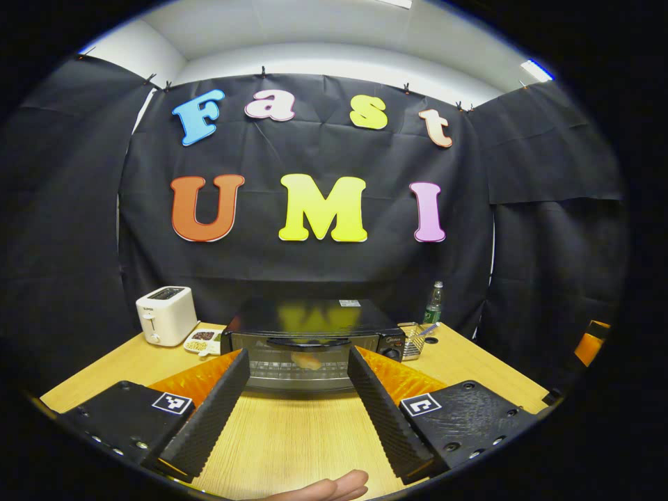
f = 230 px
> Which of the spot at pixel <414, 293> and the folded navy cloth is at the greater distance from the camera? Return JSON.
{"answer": null}
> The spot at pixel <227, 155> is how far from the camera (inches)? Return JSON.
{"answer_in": 31.4}
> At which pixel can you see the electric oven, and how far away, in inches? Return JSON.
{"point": [311, 345], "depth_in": 12.9}
